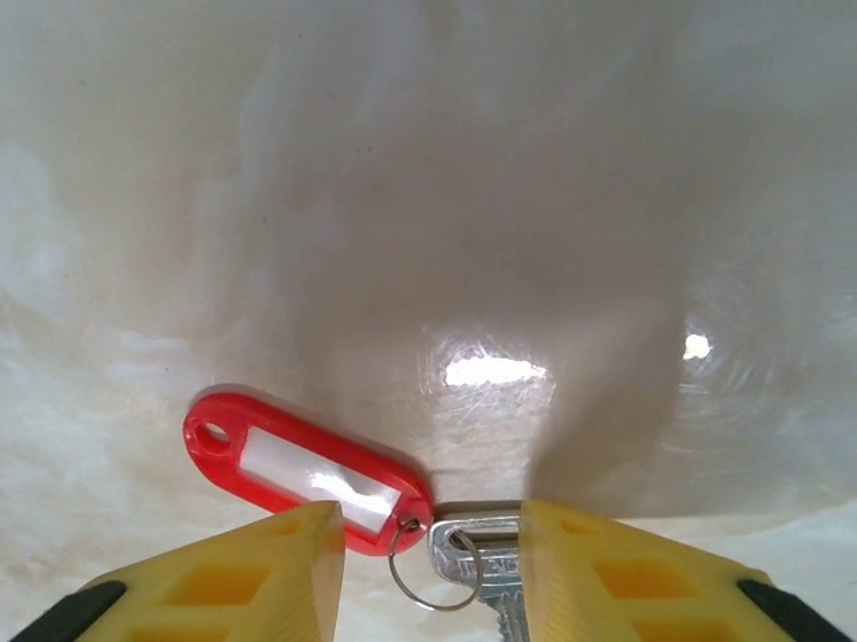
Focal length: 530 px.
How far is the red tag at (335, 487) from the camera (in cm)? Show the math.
Real size ~ 4.9 cm
Edge pixels: (186, 417), (425, 529)
Apparent size = sqrt((425 - 186)**2 + (529 - 417)**2) = 264 px
Depth = focal length * real size / apparent size = 530 * 4.9 / 264 = 9.8 cm
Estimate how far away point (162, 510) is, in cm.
11.5
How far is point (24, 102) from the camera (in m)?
0.07
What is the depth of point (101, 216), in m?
0.08
